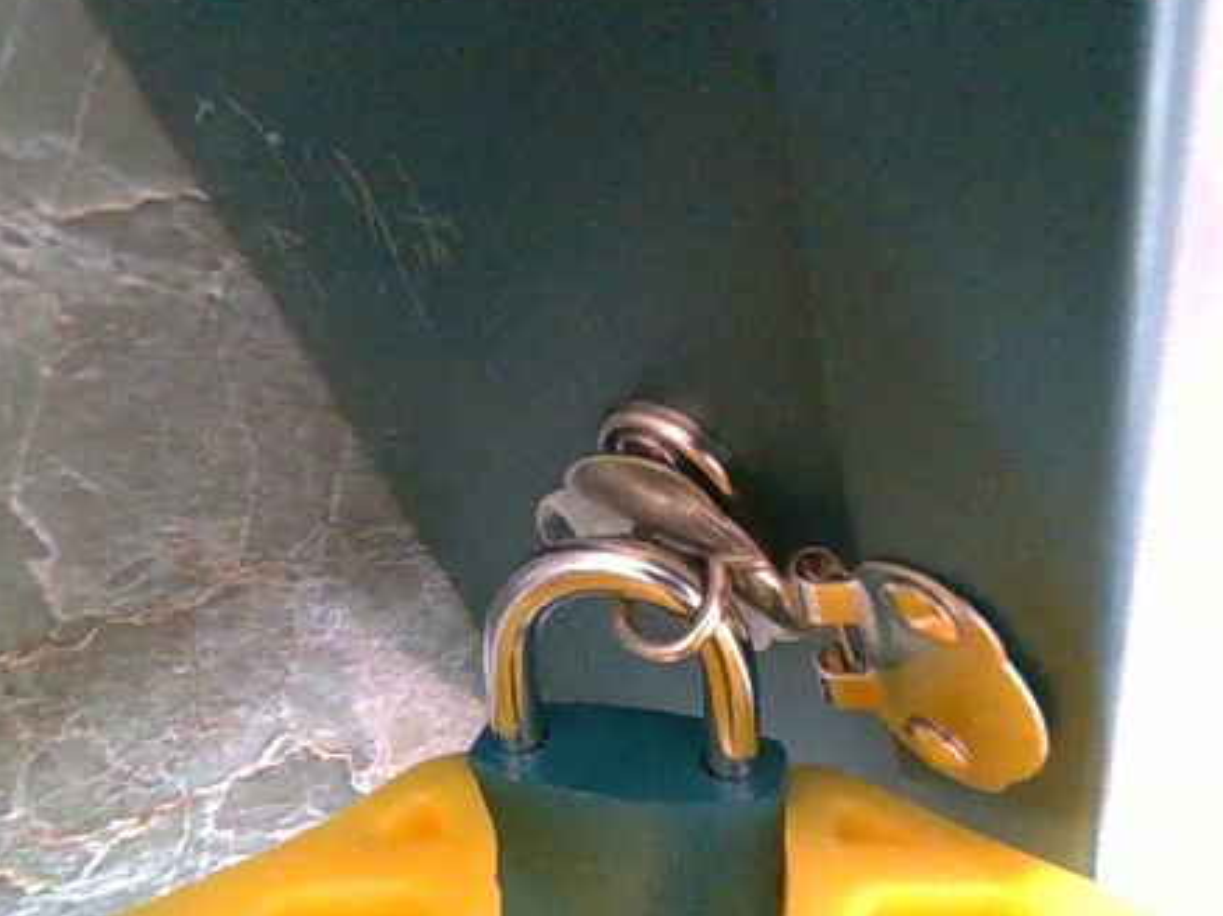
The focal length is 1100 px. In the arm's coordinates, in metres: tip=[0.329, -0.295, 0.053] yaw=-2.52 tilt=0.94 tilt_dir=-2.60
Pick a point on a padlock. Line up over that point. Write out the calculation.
Padlock: at (629, 872)
Where the gripper would land: (330, 651)
Offset right in the picture: about -0.009 m (measured in the arm's xy plane; from this camera angle, the point appears right of the landing spot)
Offset up in the picture: about 0.008 m (measured in the arm's xy plane; from this camera angle, the point appears below the landing spot)
Picture right, in the arm's axes = (cos(yaw), sin(yaw)) = (cos(-2.52), sin(-2.52)) = (-0.813, -0.582)
Picture up, in the arm's axes = (-sin(yaw), cos(yaw)) = (0.582, -0.813)
Move = offset right * picture right + offset up * picture up = -0.009 * (-0.813, -0.582) + 0.008 * (0.582, -0.813) = (0.012, -0.001) m
New position = tip + move = (0.329, -0.295) + (0.012, -0.001) = (0.341, -0.296) m
Distance to move = sqrt(0.012^2 + (-0.001)^2) = 0.012 m
Lined up before moving (within 0.02 m)? 0.012 < 0.02, so yes
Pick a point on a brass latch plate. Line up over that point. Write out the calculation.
Brass latch plate: at (939, 685)
Where the gripper would land: (330, 651)
Offset right in the picture: about 0.004 m
Offset up in the picture: about 0.025 m (measured in the arm's xy plane; from this camera angle, the point appears below the landing spot)
Picture right, in the arm's axes = (cos(yaw), sin(yaw)) = (cos(-2.52), sin(-2.52)) = (-0.813, -0.582)
Picture up, in the arm's axes = (-sin(yaw), cos(yaw)) = (0.582, -0.813)
Move = offset right * picture right + offset up * picture up = 0.004 * (-0.813, -0.582) + 0.025 * (0.582, -0.813) = (0.011, -0.023) m
New position = tip + move = (0.329, -0.295) + (0.011, -0.023) = (0.340, -0.318) m
Distance to move = sqrt(0.011^2 + (-0.023)^2) = 0.025 m
Lined up before moving (within 0.02 m)? 0.025 >= 0.02, so no
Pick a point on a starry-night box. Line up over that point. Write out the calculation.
Starry-night box: at (590, 93)
Where the gripper would land: (330, 651)
Offset right in the picture: about -0.007 m (measured in the arm's xy plane; from this camera angle, the point appears right of the landing spot)
Offset up in the picture: about 0.064 m
Picture right, in the arm's axes = (cos(yaw), sin(yaw)) = (cos(-2.52), sin(-2.52)) = (-0.813, -0.582)
Picture up, in the arm's axes = (-sin(yaw), cos(yaw)) = (0.582, -0.813)
Move = offset right * picture right + offset up * picture up = -0.007 * (-0.813, -0.582) + 0.064 * (0.582, -0.813) = (0.043, -0.048) m
New position = tip + move = (0.329, -0.295) + (0.043, -0.048) = (0.372, -0.343) m
Distance to move = sqrt(0.043^2 + (-0.048)^2) = 0.064 m
Lined up before moving (within 0.02 m)? 0.064 >= 0.02, so no
